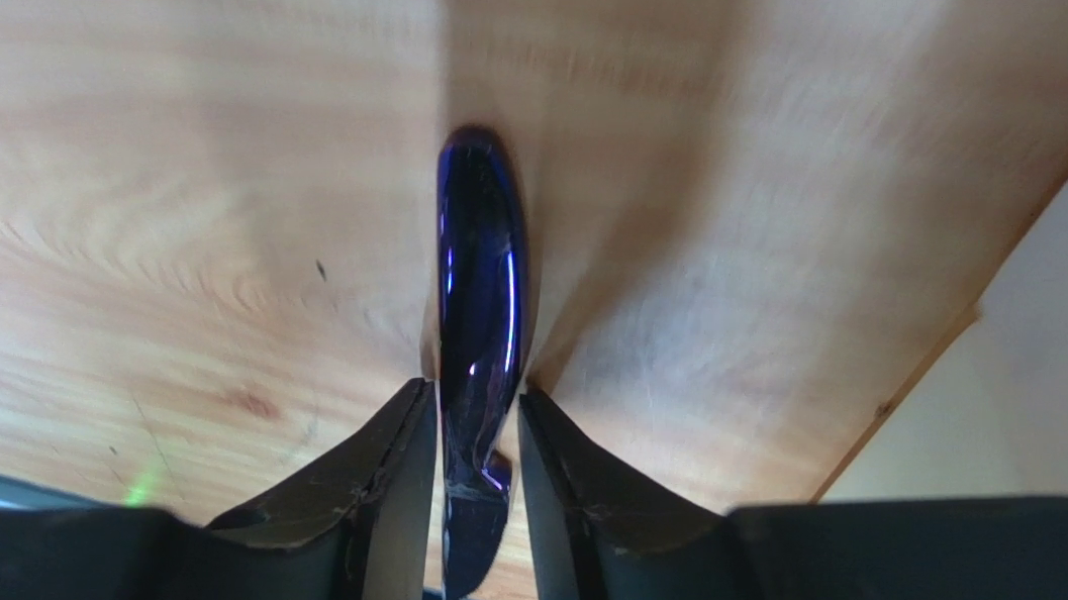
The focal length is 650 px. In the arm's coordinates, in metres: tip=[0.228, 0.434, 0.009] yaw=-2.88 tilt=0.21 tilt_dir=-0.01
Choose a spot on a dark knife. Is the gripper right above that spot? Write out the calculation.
Dark knife: at (481, 217)
Spot straight below the gripper: (481, 395)
Gap right in the picture ≈ 0.002 m
Gap up in the picture ≈ 0.054 m
Picture right, in the arm's axes = (cos(yaw), sin(yaw)) = (cos(-2.88), sin(-2.88)) = (-0.966, -0.259)
Picture up, in the arm's axes = (-sin(yaw), cos(yaw)) = (0.259, -0.966)
Move = gap right · picture right + gap up · picture up = 0.002 · (-0.966, -0.259) + 0.054 · (0.259, -0.966) = (0.012, -0.053) m
Goal = tip + move = (0.228, 0.434) + (0.012, -0.053) = (0.240, 0.381) m
Length of the move = √(0.012² + (-0.053)²) = 0.054 m
Lined up (within 0.02 m)? 0.054 ≥ 0.02, so no
